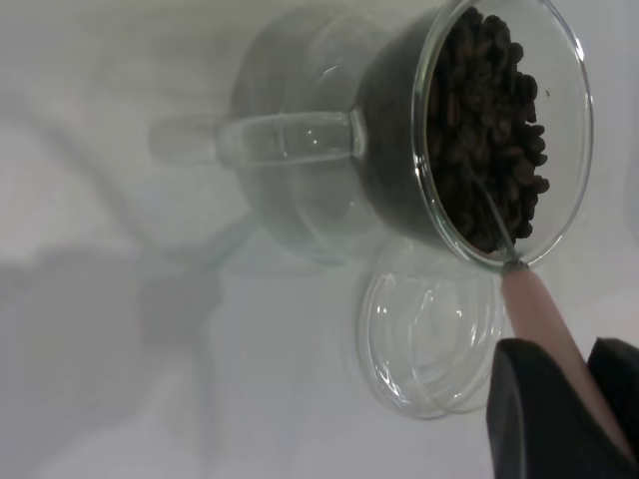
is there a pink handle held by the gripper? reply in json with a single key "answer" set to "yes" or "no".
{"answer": "yes"}
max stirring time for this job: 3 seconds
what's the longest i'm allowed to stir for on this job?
you can stir for at most 3 seconds.
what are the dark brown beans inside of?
a clear glass cup
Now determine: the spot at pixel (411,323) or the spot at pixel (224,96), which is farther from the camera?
spot at pixel (411,323)
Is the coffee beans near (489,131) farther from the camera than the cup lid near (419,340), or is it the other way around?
cup lid
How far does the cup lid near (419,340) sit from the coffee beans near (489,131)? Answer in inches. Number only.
5.0
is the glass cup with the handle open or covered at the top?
the glass cup is open at the top.
